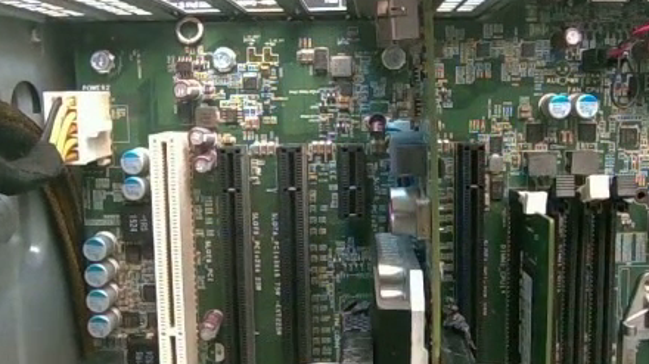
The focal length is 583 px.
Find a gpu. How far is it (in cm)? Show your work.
Pixel: (401, 335)
Edges: (373, 361), (428, 361)
Size in pixels = 428 - 373 = 55 px
Physical size ≈ 1.2 cm
Depth = focal length * physical size / size in pixels = 583 * 1.2 / 55 = 12.7 cm
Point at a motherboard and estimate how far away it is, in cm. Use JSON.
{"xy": [302, 93], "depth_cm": 20.2}
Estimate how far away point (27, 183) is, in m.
0.150
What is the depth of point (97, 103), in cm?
19.0
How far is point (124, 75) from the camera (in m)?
0.200
